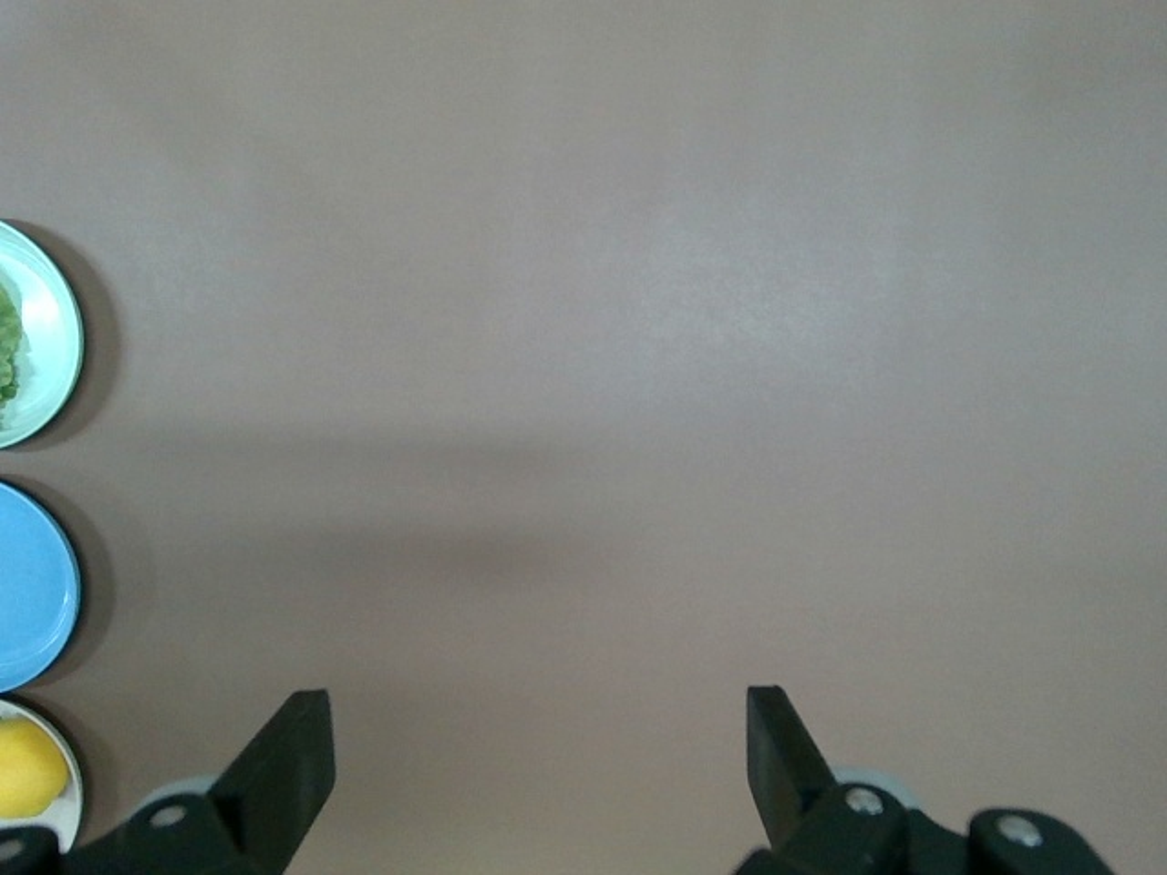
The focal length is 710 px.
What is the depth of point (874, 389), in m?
0.586
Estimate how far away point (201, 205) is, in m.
0.584
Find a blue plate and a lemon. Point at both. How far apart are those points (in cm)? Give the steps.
Blue plate: pixel (39, 564), depth ≈ 61.4 cm
Lemon: pixel (33, 770), depth ≈ 59.5 cm
Gap across the image ≈ 17.2 cm
Depth gap = 61.4 - 59.5 = 1.9 cm
Straight-line distance = sqrt(gap across the image^2 + depth gap^2) = sqrt(17.2^2 + 1.9^2) = 17.3 cm
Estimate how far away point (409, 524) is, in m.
0.610
